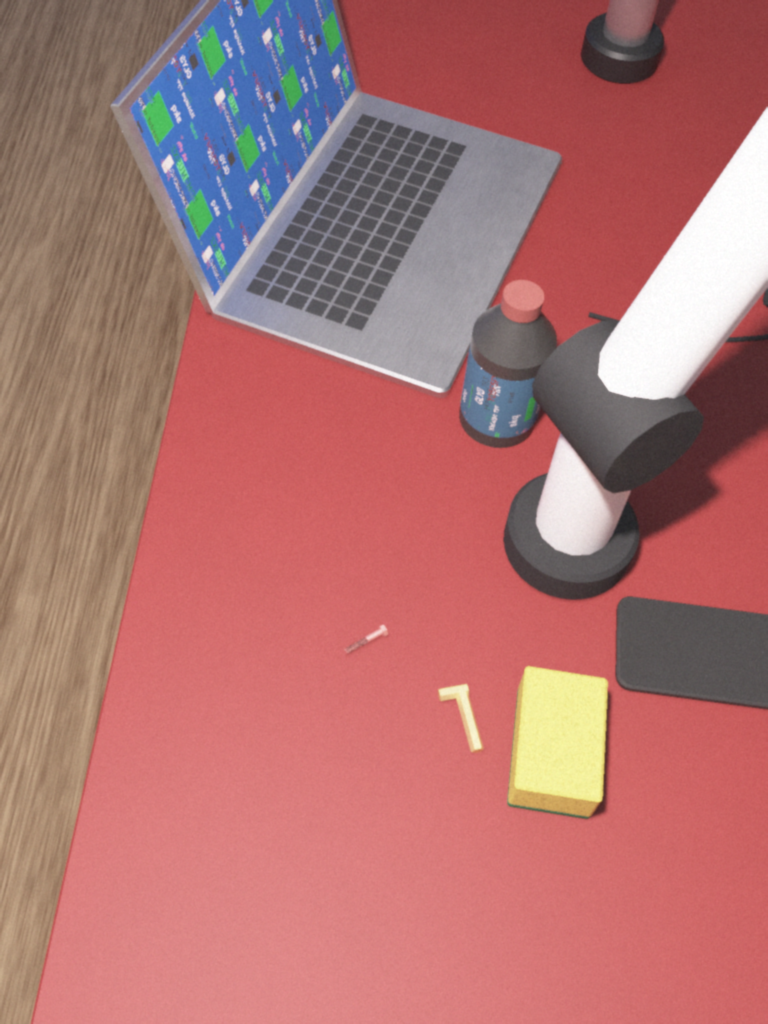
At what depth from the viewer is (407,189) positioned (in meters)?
1.065

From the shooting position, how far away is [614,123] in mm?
1151

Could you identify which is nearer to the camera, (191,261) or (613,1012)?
(613,1012)

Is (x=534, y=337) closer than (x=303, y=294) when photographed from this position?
Yes

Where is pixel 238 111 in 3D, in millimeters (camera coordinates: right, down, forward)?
(-124, -341, 956)

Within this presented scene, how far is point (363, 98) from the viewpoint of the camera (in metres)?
1.135

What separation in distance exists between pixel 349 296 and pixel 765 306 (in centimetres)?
38.0

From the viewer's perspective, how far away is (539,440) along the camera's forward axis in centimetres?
93.0

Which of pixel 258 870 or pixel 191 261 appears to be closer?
pixel 258 870

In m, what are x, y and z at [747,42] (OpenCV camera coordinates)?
(0.400, -0.516, 1.235)

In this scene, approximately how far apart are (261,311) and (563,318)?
0.268 m

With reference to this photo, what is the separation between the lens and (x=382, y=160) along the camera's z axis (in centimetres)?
108.7

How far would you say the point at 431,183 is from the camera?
107.1cm

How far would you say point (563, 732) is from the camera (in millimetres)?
750

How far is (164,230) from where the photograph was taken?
209.0 centimetres

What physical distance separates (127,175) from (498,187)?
129.1 cm

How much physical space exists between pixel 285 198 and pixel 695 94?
1.526ft

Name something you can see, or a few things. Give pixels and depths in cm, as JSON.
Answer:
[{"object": "sponge", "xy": [558, 743], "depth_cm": 74.6}, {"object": "bolt", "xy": [367, 639], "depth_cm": 81.9}]
